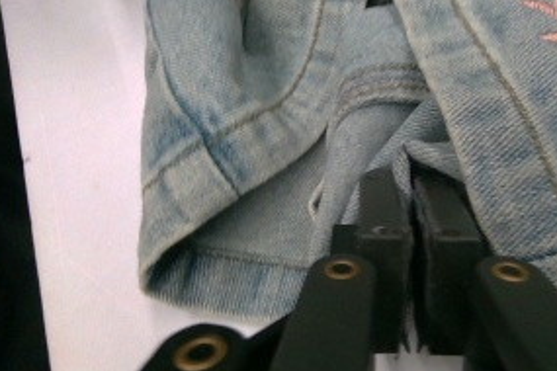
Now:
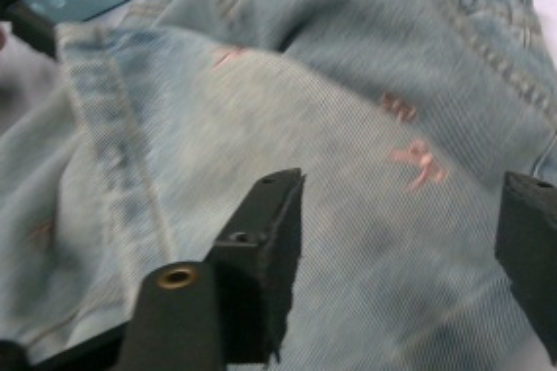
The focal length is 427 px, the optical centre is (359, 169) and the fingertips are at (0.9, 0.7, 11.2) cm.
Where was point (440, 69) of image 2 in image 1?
out of view
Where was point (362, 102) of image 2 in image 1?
out of view
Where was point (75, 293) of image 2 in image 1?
[268, 83]
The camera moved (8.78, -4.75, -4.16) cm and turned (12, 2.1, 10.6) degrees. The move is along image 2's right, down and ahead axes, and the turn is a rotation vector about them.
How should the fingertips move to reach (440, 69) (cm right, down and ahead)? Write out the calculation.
Match in image 1: out of view, so can't triangulate
Estimated depth: about 19.1 cm
Right of the camera = (x - centre x) * depth / focal length = (440 - 359) * 19.1 / 427 = 3.6 cm
Down from the camera = (y - centre y) * depth / focal length = (69 - 169) * 19.1 / 427 = -4.5 cm
Offset = (right, down, depth) - fingertips = (3.6, -4.5, 19.1) - (0.9, 0.7, 11.2) = (2.7, -5.2, 7.9) cm
Would closing now pinch that exact spot? no
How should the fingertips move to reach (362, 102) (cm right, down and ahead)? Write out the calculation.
Match in image 1: out of view, so can't triangulate
Estimated depth: about 17.5 cm
Right of the camera = (x - centre x) * depth / focal length = (362 - 359) * 17.5 / 427 = 0.1 cm
Down from the camera = (y - centre y) * depth / focal length = (102 - 169) * 17.5 / 427 = -2.7 cm
Offset = (right, down, depth) - fingertips = (0.1, -2.7, 17.5) - (0.9, 0.7, 11.2) = (-0.8, -3.4, 6.3) cm
Would closing now pinch that exact spot? no
